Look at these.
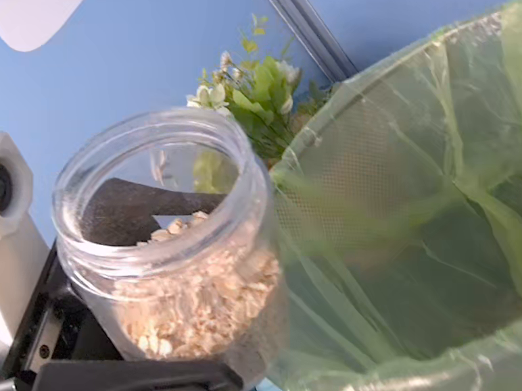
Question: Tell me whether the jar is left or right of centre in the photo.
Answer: left

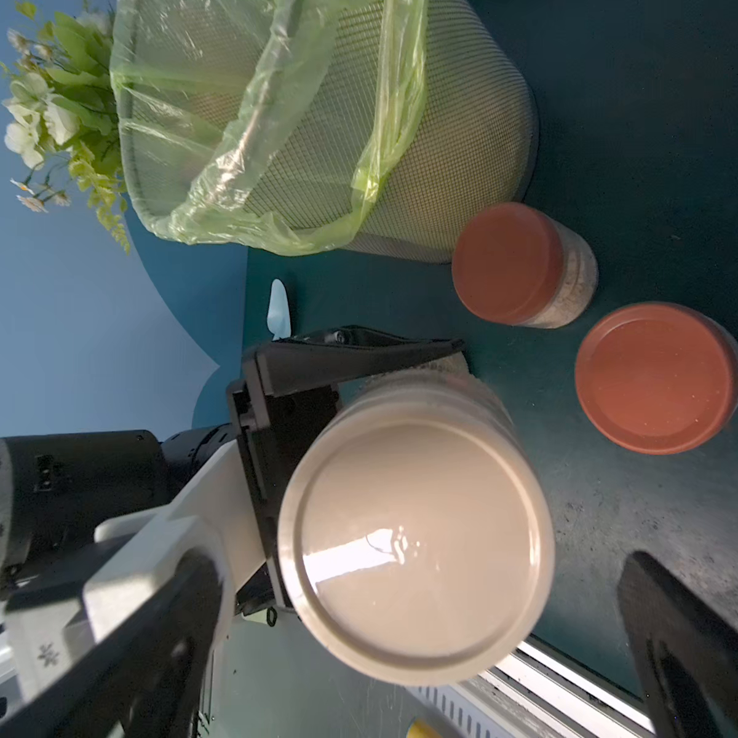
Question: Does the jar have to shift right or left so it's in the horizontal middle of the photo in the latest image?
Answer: left

